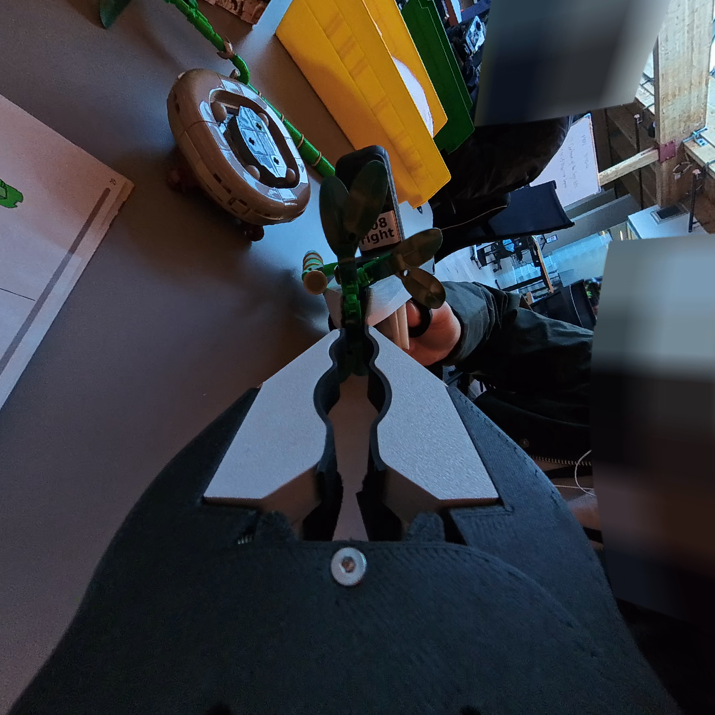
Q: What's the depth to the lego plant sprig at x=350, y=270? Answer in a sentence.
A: Seen from the camera, the lego plant sprig at x=350, y=270 lies at a depth of 13.5 cm.
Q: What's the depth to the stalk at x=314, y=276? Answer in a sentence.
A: Seen from the camera, the stalk at x=314, y=276 lies at a depth of 19.3 cm.
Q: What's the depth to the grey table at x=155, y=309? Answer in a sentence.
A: Seen from the camera, the grey table at x=155, y=309 lies at a depth of 18.0 cm.
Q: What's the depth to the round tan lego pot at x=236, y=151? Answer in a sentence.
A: Seen from the camera, the round tan lego pot at x=236, y=151 lies at a depth of 20.3 cm.
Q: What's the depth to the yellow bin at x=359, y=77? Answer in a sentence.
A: Seen from the camera, the yellow bin at x=359, y=77 lies at a depth of 37.8 cm.
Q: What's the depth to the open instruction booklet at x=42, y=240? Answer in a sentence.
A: Seen from the camera, the open instruction booklet at x=42, y=240 lies at a depth of 14.7 cm.
